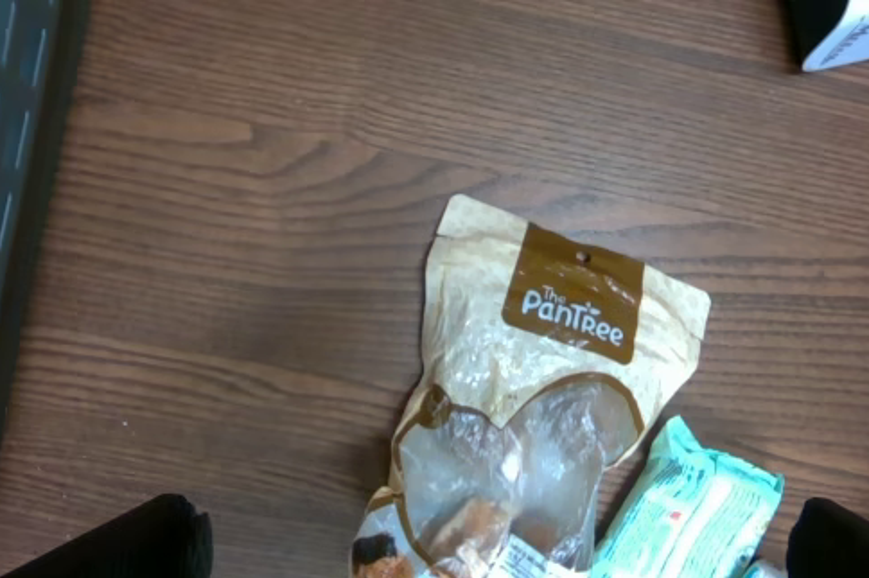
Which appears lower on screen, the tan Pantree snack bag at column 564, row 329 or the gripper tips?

the gripper tips

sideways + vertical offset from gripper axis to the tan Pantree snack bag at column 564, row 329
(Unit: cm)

right: 4.1cm, down: 5.5cm

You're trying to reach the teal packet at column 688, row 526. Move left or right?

right

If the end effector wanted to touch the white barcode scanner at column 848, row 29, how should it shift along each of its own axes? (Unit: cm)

right: 18.2cm, up: 7.8cm, forward: 25.2cm

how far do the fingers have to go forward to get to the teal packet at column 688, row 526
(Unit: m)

0.155m

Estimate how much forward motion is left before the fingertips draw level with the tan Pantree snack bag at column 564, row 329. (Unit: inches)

7.3in

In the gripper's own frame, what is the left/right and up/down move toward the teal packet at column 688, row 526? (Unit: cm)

right: 10.8cm, down: 15.5cm

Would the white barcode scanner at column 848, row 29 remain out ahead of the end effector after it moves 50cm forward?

no

